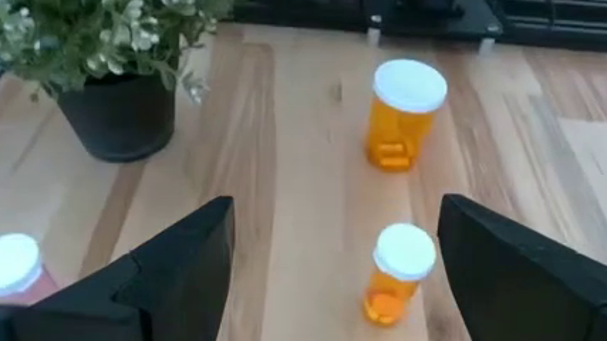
remaining gripper advance to the dark pot located at column 121, row 112 = 16.7 centimeters.
Cam-frame TCP up/down to face the small orange medicine bottle located at column 405, row 247 = Down.
lateral correction for the small orange medicine bottle located at column 405, row 247 = Right 3.8 centimeters.
the white cap located at column 408, row 84 left-right relation to gripper = Right.
jaw tips to the small orange medicine bottle located at column 405, row 247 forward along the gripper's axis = 8.2 centimeters.
